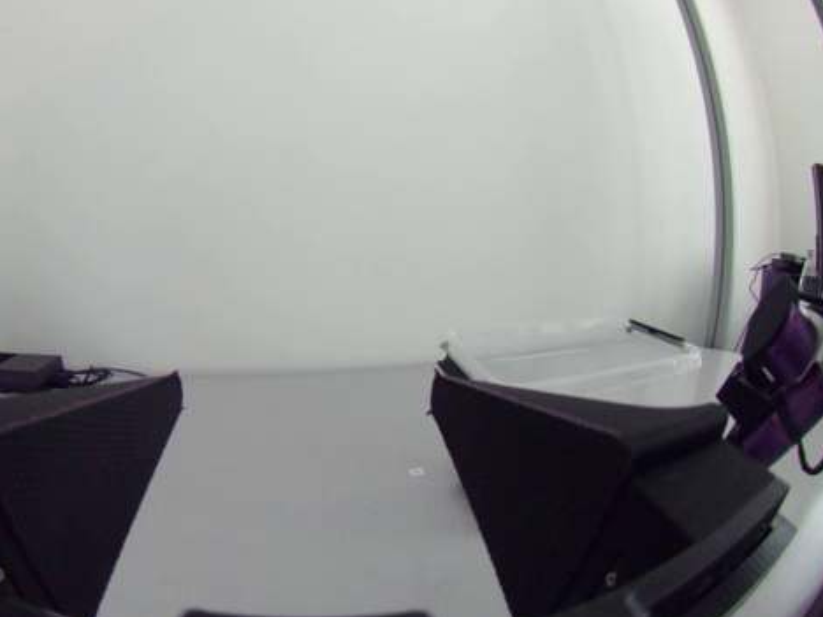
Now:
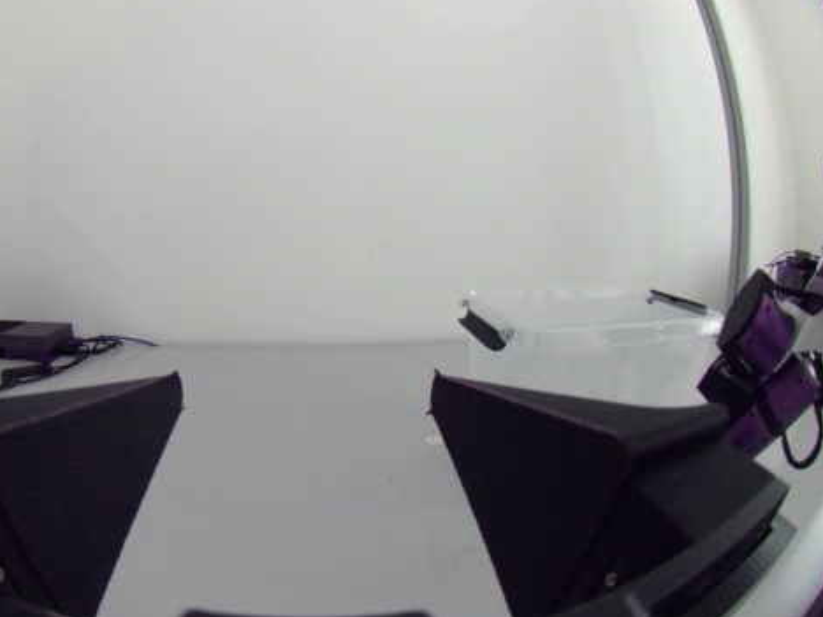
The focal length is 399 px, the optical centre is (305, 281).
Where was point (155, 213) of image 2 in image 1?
[141, 244]
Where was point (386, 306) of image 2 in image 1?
[371, 330]
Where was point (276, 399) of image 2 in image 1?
[268, 431]
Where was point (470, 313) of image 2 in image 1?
[448, 357]
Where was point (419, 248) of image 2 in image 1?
[403, 273]
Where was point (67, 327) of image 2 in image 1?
[57, 360]
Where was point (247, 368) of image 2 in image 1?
[237, 397]
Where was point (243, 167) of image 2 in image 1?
[227, 197]
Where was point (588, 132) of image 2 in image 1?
[570, 148]
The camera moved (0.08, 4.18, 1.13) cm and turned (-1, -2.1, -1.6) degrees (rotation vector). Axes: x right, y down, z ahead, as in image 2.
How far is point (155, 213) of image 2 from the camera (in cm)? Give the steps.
Match in image 1: (141, 244)
Lens distortion: too large to triangulate
Depth ~ 77.5 cm
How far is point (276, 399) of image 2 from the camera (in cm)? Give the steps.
Match in image 1: (268, 431)
Lens distortion: too large to triangulate
Depth ~ 56.0 cm
